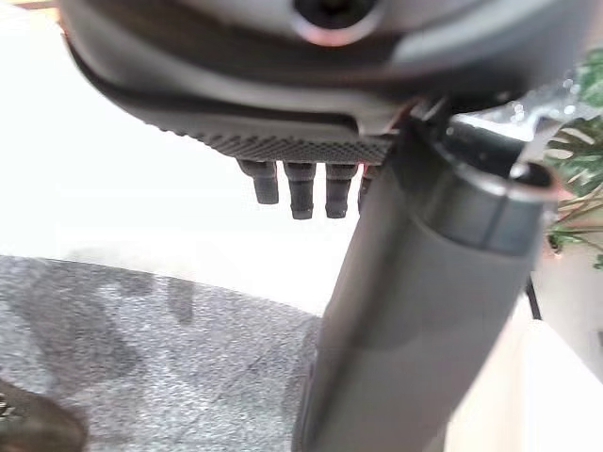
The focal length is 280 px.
Which one's nearer, pixel (186, 430) or pixel (458, 370)?
pixel (458, 370)
Which one's nearer, pixel (178, 330) or pixel (529, 110)?
pixel (529, 110)
Which one's nearer, pixel (406, 201) or pixel (137, 419)?
pixel (406, 201)
Estimate how far from the lens pixel (382, 337) is.
approximately 2.5 inches
how far is it pixel (178, 330) to pixel (406, 201)
approximately 20.4 inches
